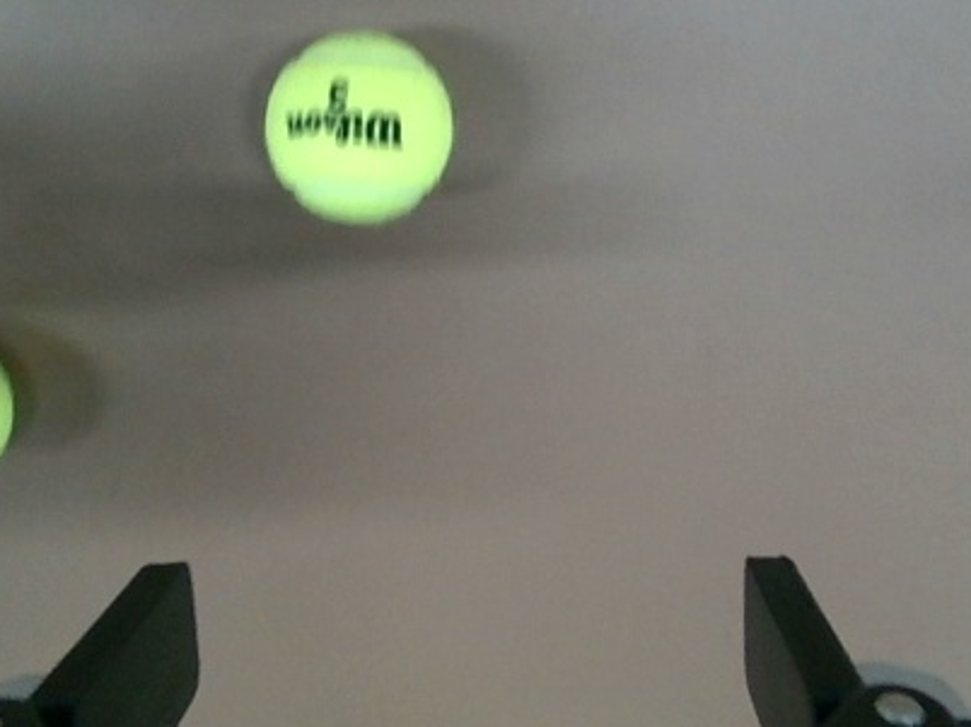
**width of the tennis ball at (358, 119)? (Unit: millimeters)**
66 millimeters.

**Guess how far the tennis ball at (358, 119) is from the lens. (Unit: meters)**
0.321 meters.

